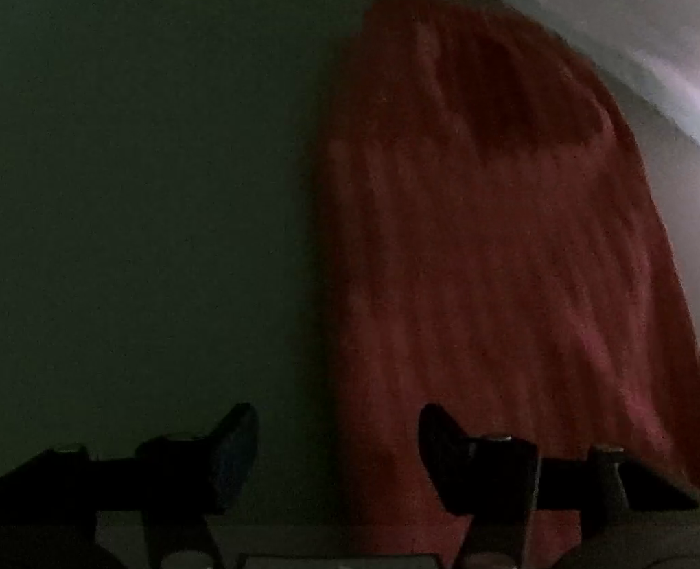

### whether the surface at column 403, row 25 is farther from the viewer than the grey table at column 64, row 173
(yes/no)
yes

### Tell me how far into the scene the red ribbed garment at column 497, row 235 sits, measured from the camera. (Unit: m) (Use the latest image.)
0.199

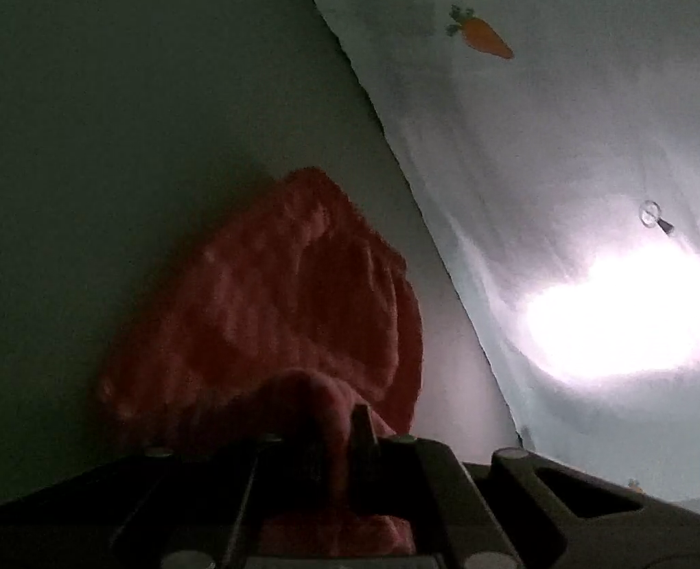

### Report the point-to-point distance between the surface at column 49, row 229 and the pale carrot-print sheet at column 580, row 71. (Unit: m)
0.435

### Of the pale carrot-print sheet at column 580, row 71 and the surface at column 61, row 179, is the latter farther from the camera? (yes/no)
no

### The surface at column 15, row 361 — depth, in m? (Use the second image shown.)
0.185

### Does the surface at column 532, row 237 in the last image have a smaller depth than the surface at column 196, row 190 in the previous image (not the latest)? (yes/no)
no

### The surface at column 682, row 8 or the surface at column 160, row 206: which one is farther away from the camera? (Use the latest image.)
surface at column 682, row 8

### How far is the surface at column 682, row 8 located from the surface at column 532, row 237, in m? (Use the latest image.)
0.297

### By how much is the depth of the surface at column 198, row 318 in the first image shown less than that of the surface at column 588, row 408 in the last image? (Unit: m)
0.527

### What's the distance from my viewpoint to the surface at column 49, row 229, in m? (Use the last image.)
0.211

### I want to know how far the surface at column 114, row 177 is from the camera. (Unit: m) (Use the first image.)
0.192

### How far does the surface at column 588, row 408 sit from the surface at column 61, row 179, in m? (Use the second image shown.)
0.744

